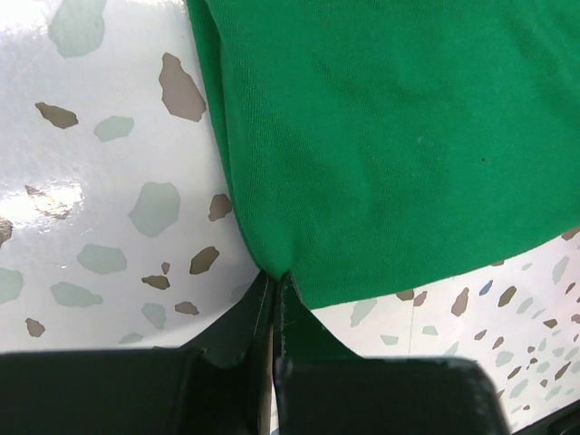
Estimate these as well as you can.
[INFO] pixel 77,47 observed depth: 10 centimeters
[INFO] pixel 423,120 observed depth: 14 centimeters
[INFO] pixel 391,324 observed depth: 19 centimeters
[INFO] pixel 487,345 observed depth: 24 centimeters
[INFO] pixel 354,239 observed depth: 15 centimeters
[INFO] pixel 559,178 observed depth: 18 centimeters
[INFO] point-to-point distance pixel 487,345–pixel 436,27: 21 centimeters
